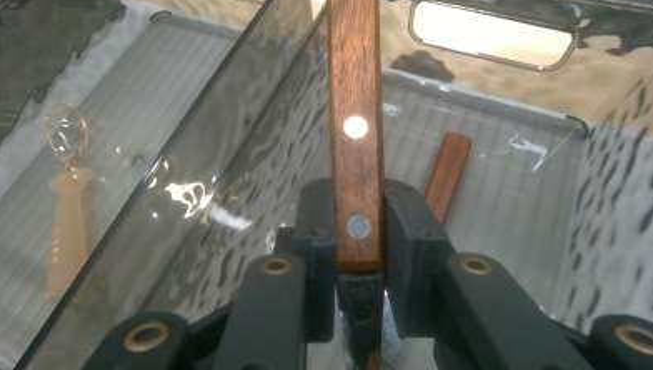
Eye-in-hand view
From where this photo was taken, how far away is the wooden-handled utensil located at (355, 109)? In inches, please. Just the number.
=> 3.3
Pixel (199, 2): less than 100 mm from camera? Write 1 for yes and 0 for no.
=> 0
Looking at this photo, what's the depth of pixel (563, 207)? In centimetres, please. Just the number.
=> 20.2
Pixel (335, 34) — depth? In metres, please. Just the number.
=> 0.086
